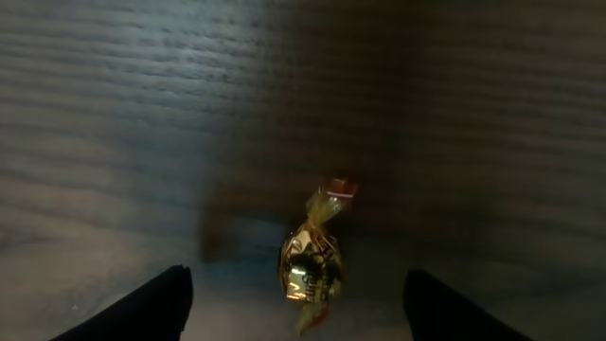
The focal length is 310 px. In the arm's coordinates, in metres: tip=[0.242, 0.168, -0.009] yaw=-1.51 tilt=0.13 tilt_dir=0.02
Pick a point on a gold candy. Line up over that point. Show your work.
Gold candy: at (311, 263)
Where the gripper would land: (302, 268)
Gap right in the picture ≈ 0.003 m
Gap up in the picture ≈ 0.006 m
Picture right, in the arm's axes = (cos(yaw), sin(yaw)) = (cos(-1.51), sin(-1.51)) = (0.061, -0.998)
Picture up, in the arm's axes = (-sin(yaw), cos(yaw)) = (0.998, 0.061)
Move = gap right · picture right + gap up · picture up = 0.003 · (0.061, -0.998) + 0.006 · (0.998, 0.061) = (0.006, -0.003) m
Target = tip + move = (0.242, 0.168) + (0.006, -0.003) = (0.248, 0.165) m
Length of the move = √(0.006² + (-0.003)²) = 0.007 m
Already lined up (within 0.02 m)? 0.007 < 0.02, so yes
